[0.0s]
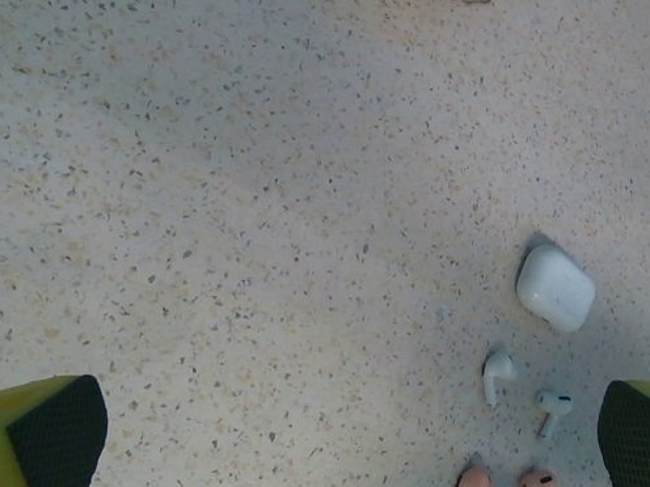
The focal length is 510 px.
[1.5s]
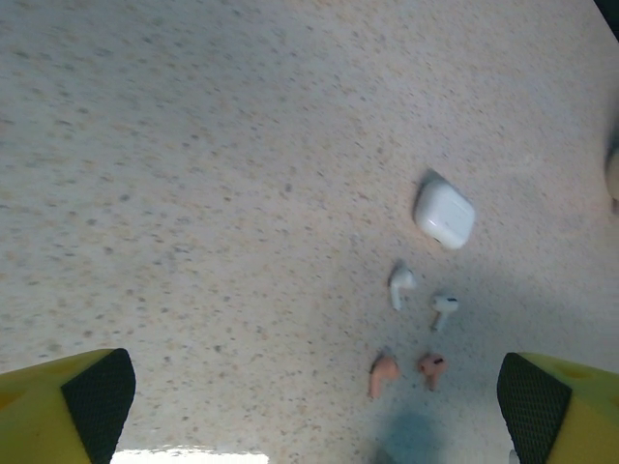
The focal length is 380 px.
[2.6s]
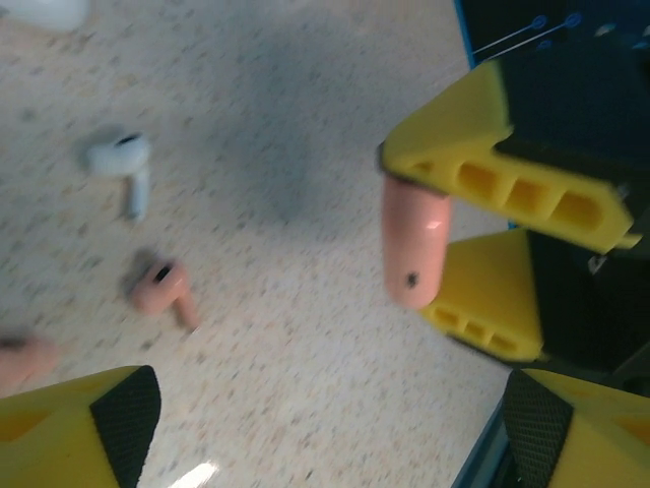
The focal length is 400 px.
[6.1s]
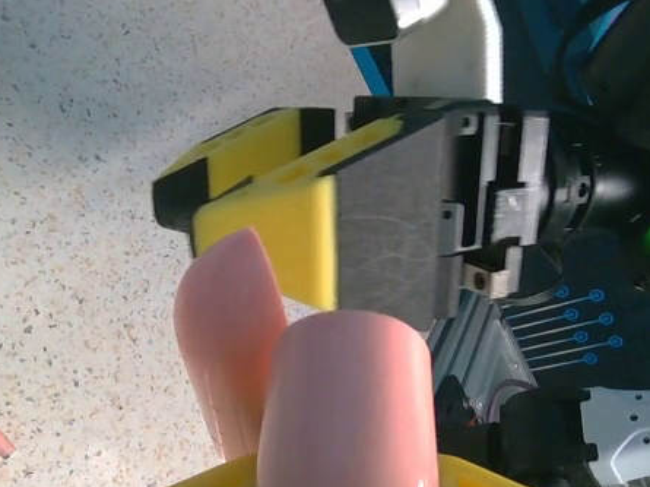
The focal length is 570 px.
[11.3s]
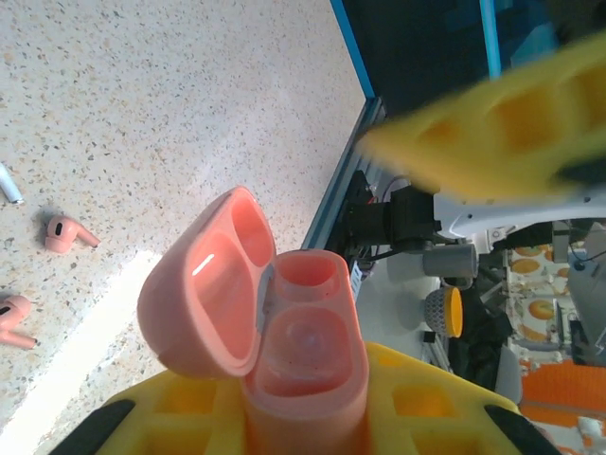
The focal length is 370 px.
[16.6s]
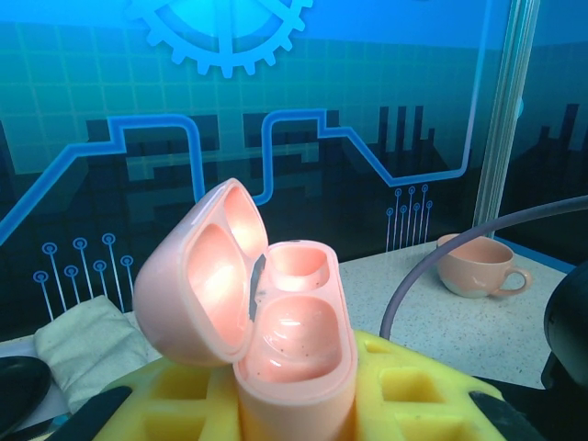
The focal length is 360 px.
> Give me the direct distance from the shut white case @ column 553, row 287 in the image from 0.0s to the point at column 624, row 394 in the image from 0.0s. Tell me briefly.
Somewhere around 9.8 inches.
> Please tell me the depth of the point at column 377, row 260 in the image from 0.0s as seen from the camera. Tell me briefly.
Somewhere near 11.1 inches.
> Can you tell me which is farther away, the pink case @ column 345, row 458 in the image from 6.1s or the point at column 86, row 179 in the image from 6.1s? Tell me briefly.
The more distant is the point at column 86, row 179 in the image from 6.1s.
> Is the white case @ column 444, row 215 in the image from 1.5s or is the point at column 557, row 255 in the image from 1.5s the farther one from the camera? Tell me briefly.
The point at column 557, row 255 in the image from 1.5s is further away.
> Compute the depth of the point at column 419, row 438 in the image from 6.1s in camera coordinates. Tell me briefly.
The point at column 419, row 438 in the image from 6.1s sits about 2.5 inches away.
